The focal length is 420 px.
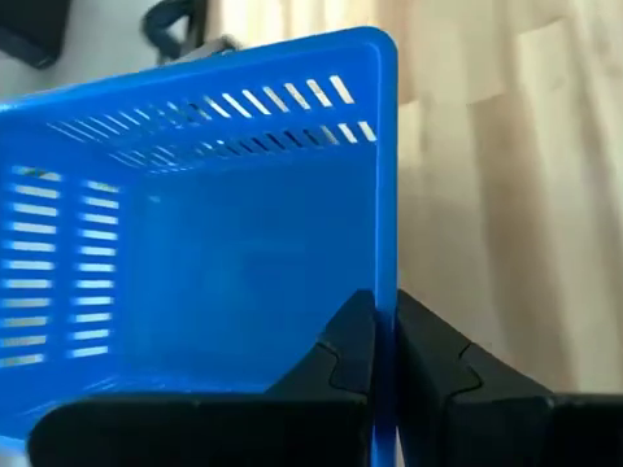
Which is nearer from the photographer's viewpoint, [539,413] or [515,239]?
[539,413]

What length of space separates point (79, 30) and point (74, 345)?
3.58m

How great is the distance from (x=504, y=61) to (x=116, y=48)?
293.7cm

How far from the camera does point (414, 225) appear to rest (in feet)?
1.12

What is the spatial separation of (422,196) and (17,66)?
13.322 ft

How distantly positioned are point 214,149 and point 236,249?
0.156 feet

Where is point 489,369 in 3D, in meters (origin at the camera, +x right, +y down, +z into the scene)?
(0.028, 0.021, 0.063)

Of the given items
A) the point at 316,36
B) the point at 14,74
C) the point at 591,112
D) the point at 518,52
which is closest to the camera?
the point at 316,36

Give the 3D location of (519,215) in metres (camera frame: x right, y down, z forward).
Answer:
(0.153, -0.013, 0.296)

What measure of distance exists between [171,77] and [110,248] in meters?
0.11

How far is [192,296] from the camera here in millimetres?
209

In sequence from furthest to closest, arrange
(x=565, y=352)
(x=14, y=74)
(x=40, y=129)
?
(x=14, y=74) > (x=565, y=352) > (x=40, y=129)

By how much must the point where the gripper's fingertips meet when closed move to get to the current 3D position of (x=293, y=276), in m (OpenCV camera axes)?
(-0.027, -0.001, 0.081)

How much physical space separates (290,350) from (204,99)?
0.355ft

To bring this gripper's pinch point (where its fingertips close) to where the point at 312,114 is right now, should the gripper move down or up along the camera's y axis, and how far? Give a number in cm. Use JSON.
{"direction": "up", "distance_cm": 6.5}

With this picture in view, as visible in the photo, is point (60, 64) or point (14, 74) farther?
point (14, 74)

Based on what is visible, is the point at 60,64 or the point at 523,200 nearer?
the point at 523,200

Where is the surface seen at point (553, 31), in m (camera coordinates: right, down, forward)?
(0.191, -0.160, 0.315)

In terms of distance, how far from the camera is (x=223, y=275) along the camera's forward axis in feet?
0.67

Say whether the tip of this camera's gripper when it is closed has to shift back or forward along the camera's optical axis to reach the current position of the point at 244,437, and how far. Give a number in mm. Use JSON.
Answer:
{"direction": "back", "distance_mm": 73}

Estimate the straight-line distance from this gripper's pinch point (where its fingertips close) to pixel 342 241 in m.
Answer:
0.07

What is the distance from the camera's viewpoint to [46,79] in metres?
3.16

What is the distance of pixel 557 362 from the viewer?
26.0cm

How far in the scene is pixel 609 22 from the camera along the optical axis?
293 millimetres

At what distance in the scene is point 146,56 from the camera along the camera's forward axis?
2494 millimetres

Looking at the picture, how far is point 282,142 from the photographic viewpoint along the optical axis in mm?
186

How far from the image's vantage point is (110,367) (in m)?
0.22
